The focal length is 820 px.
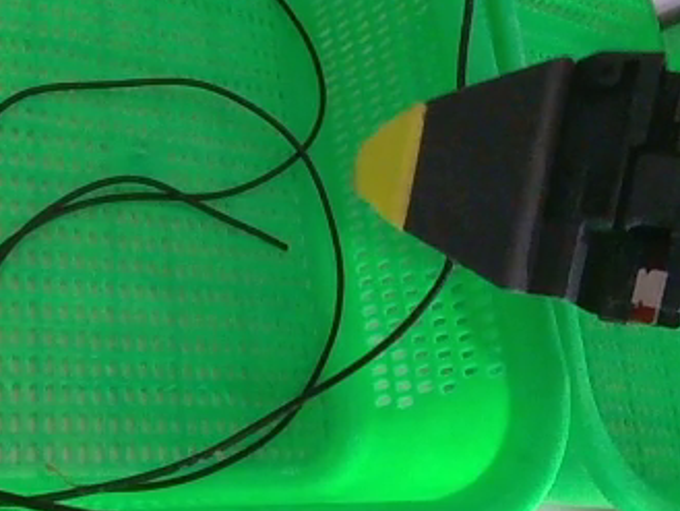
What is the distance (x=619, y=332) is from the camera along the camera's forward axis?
19.49 inches

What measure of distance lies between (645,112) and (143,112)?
0.791ft

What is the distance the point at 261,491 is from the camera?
1.102ft

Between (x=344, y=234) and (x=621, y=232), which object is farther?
(x=344, y=234)

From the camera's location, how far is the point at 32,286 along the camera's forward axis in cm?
32.1

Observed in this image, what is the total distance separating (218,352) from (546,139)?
18.5 cm

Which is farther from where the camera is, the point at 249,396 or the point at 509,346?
the point at 249,396

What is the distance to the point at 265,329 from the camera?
370mm

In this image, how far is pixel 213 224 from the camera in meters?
0.380

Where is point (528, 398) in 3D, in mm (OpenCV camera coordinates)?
(70, 54, 314)

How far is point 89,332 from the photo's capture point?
327mm

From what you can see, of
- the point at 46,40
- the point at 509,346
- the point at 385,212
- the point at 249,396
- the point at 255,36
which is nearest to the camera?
the point at 385,212

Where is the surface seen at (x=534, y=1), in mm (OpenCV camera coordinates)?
(119, -157, 553)

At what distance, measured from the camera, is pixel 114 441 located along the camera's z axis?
0.313 meters

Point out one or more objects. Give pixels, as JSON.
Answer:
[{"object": "black cable", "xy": [151, 85]}]

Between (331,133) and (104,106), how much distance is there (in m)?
0.116

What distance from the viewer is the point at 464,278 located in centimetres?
34.9

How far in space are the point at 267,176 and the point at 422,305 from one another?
3.94 inches
